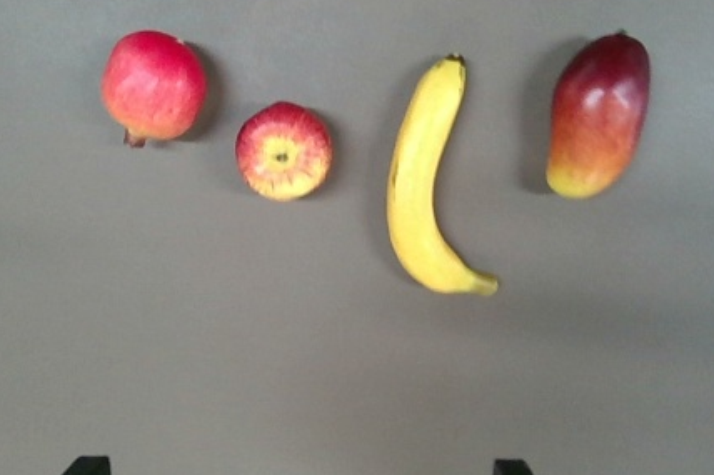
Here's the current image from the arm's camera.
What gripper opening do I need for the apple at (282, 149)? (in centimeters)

About 7.1 cm across.

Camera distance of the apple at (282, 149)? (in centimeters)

Estimated at 47.0 cm.

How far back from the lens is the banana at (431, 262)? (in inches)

That's 20.1 in.

